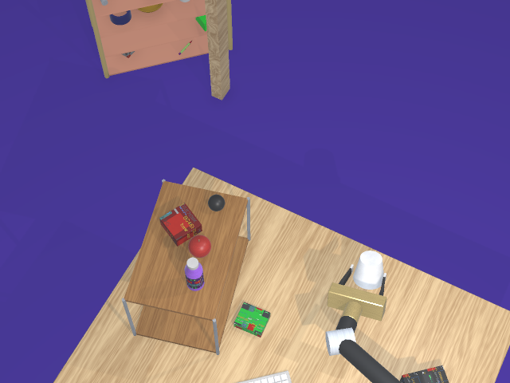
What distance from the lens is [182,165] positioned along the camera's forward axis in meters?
3.844

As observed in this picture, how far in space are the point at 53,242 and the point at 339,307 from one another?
1.661 m

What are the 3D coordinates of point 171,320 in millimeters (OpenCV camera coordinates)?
(-243, 376, 2604)

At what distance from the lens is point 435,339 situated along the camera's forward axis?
258.5 centimetres

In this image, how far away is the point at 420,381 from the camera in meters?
2.441

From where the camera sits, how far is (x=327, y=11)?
4273 mm

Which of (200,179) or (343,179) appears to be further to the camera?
(343,179)

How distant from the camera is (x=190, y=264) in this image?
228.0cm

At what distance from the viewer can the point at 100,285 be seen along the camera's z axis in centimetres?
356.6

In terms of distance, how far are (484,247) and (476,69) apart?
2.992 feet

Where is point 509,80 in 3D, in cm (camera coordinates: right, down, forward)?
(116.2, -50.7, 406.9)

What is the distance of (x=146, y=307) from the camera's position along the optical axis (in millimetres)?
2624

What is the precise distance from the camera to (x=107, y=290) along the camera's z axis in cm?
355.4

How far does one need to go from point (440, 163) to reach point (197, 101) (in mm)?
1109

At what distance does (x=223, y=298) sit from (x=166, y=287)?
0.972 ft

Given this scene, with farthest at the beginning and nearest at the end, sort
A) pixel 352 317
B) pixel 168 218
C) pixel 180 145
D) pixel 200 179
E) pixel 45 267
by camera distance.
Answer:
pixel 180 145
pixel 45 267
pixel 200 179
pixel 168 218
pixel 352 317

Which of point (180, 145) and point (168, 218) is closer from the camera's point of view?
point (168, 218)

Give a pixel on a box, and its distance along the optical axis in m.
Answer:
[252, 319], 2.587 m
